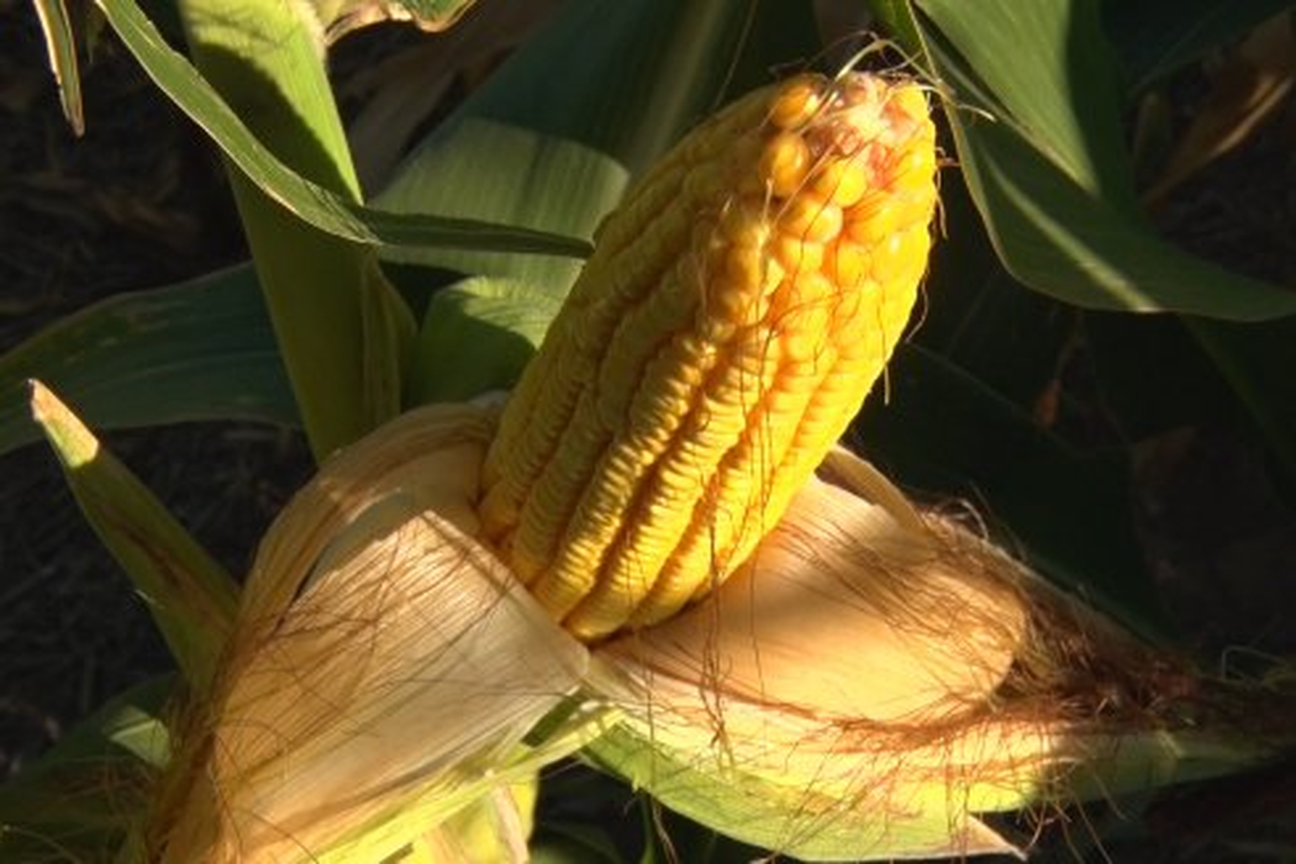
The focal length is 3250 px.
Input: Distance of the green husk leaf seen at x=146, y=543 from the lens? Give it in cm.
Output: 78.8 centimetres.
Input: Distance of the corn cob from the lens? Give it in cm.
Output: 64.5 centimetres.
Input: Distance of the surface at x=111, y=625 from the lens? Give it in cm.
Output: 117.2 centimetres.
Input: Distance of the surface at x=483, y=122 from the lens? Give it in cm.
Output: 89.2 centimetres.
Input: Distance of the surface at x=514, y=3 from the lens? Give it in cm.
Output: 108.6 centimetres.
